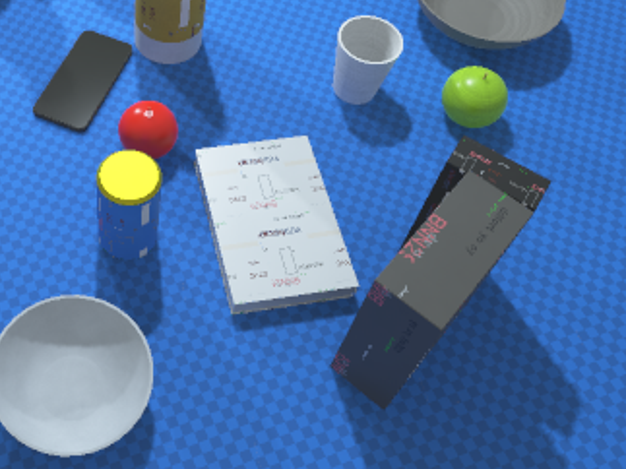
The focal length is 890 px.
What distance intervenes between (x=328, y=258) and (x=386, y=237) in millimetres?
89

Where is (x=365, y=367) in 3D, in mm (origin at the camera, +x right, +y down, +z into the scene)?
(46, 124, 894)

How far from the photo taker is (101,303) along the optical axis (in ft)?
2.871

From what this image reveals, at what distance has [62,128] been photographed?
102.4 cm

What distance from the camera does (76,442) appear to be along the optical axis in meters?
0.833

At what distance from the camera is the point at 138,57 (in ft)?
3.605

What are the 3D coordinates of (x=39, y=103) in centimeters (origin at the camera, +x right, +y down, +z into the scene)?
(-32.6, -15.5, 102.6)

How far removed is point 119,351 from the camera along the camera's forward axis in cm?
88.7

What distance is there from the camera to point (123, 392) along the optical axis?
0.873m

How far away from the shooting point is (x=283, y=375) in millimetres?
928

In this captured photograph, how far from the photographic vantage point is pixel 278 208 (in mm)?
994

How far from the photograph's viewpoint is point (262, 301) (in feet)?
3.095

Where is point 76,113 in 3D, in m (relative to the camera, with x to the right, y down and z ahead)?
(-0.280, -0.143, 1.029)
